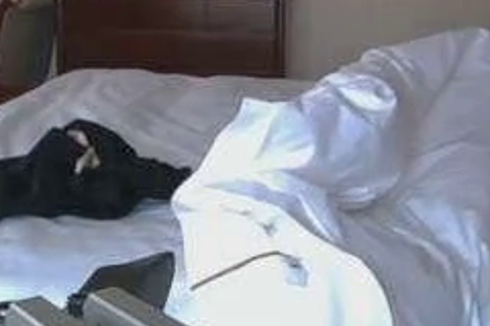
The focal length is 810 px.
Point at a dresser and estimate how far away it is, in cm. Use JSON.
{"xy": [164, 27], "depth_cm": 402.9}
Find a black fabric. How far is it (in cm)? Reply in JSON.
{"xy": [78, 174], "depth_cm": 114.8}
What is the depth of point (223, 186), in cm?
82.8
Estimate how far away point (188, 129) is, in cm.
164.3
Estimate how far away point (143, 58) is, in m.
4.046
